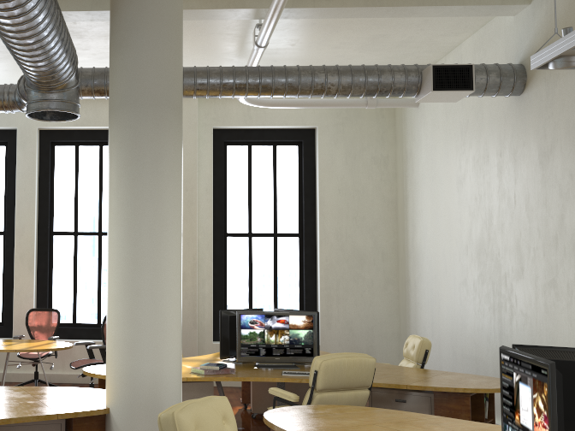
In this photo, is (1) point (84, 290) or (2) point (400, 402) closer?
(2) point (400, 402)

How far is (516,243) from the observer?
8.35 metres

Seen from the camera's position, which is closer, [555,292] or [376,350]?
[555,292]

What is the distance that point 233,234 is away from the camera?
12022 mm

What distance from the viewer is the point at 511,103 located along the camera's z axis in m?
8.48

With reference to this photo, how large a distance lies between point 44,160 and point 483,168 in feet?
20.7

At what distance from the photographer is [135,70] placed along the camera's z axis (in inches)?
198

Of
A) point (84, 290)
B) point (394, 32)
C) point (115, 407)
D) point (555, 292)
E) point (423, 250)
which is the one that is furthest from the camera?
point (84, 290)

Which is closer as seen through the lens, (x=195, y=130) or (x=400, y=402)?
(x=400, y=402)

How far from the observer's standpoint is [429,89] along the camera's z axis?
25.6 ft

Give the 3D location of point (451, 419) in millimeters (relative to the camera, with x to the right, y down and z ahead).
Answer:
(1002, 1293, 5186)

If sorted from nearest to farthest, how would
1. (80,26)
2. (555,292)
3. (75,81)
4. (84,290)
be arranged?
(75,81), (555,292), (80,26), (84,290)

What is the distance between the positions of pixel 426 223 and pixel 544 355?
6.74 meters

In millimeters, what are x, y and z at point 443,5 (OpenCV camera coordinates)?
(1467, -2048, 7970)

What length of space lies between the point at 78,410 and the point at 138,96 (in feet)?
6.98

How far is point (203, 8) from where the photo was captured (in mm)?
7585

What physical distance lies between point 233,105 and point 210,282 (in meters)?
2.75

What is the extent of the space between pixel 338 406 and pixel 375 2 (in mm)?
4193

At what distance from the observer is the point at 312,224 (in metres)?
12.1

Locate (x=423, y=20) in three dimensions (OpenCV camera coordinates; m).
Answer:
(1.42, -2.12, 8.83)

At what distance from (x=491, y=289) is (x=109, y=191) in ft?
16.9

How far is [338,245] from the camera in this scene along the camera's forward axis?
11.9m

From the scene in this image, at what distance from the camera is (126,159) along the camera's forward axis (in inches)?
197
